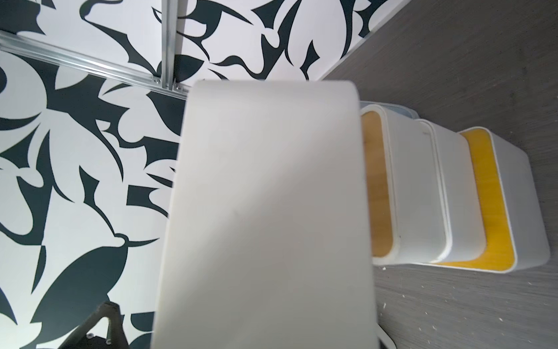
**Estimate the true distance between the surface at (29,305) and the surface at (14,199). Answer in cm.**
about 23.5 cm

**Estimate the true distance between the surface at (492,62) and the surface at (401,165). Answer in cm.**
about 26.1 cm

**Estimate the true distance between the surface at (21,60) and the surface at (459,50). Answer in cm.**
about 96.0 cm

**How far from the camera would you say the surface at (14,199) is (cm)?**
about 50.5 cm

